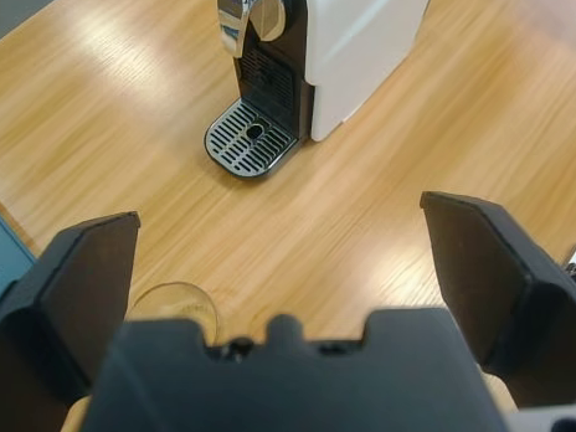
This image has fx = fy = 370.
The estimated width of the drip tray is 8.1 centimeters.
